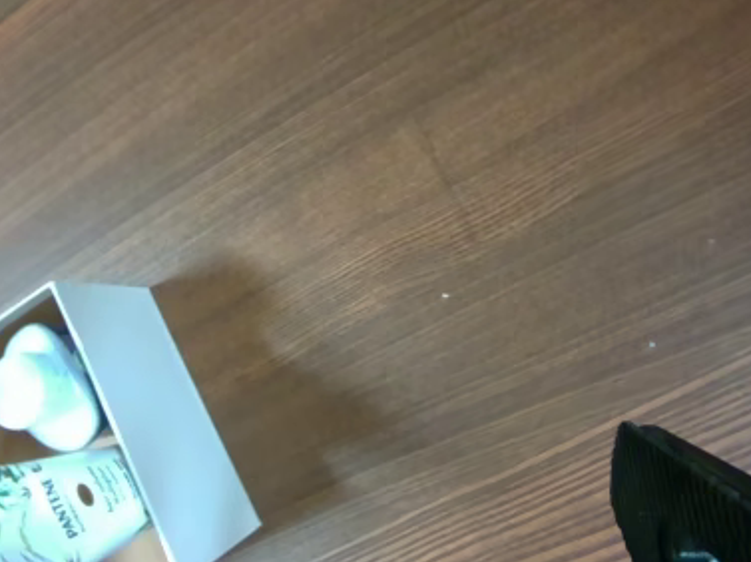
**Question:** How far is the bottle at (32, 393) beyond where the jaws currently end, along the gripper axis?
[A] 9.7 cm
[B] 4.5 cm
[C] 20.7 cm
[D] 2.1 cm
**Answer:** C

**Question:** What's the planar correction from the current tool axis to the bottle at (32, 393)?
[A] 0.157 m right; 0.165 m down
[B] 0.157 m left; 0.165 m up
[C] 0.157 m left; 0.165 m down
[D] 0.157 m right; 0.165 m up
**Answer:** C

